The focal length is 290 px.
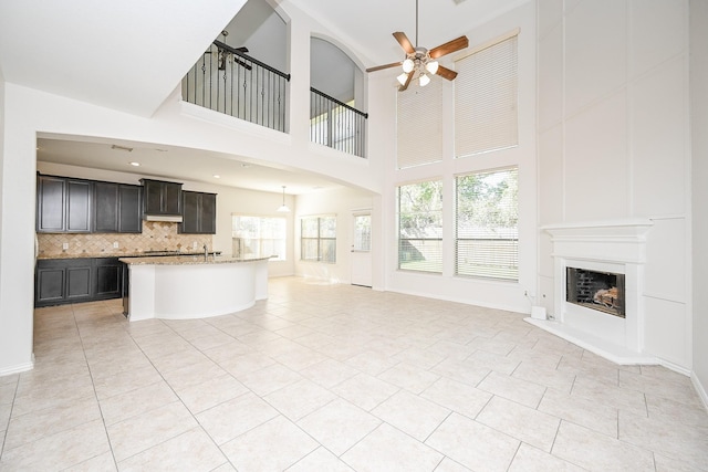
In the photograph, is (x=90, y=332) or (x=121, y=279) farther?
(x=121, y=279)

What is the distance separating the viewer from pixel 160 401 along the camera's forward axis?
222cm

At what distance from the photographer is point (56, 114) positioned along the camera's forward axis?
285 cm

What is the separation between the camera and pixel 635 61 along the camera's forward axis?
10.5ft

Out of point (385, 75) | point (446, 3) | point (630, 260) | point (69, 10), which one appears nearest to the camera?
point (69, 10)

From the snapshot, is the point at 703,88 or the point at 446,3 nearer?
the point at 703,88

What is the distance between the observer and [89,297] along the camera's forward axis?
18.5 ft

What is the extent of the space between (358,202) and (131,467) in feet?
22.5

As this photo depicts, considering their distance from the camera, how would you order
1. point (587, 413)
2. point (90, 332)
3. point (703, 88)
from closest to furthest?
1. point (587, 413)
2. point (703, 88)
3. point (90, 332)

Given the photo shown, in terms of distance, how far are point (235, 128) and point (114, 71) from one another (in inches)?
72.0

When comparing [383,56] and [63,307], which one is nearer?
[63,307]

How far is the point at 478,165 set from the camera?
5.39 meters

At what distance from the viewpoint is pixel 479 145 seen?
17.7 ft

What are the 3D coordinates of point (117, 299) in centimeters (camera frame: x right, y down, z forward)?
(-490, 131, 596)

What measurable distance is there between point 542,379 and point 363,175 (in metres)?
4.89

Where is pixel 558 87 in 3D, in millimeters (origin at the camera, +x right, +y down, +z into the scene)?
(3041, -2208, 4273)

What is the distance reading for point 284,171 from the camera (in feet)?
20.8

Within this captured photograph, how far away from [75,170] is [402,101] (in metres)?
7.19

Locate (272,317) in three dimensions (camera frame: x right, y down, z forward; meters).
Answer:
(-1.29, 1.30, 4.55)

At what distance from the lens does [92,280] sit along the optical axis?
568 centimetres

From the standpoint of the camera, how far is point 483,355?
3.14 m

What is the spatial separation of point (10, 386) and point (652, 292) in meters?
6.19

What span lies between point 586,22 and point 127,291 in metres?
7.74
